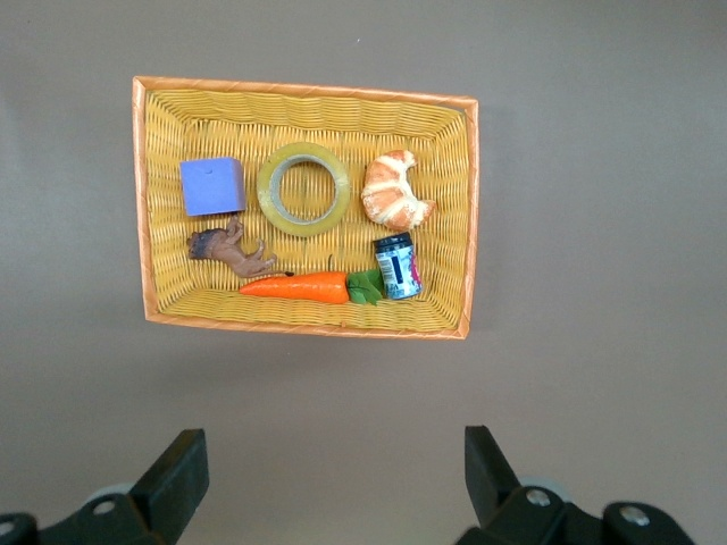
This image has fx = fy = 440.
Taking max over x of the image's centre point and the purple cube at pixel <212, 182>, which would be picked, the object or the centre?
the centre
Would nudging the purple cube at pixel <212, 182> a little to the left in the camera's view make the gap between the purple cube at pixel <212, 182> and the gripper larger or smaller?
larger
